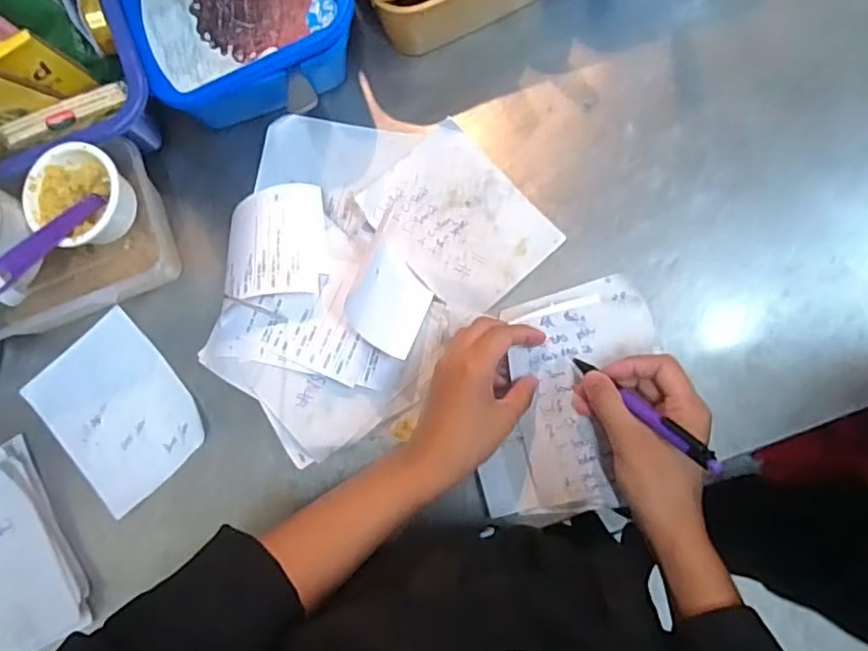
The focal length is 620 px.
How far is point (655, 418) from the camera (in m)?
0.405
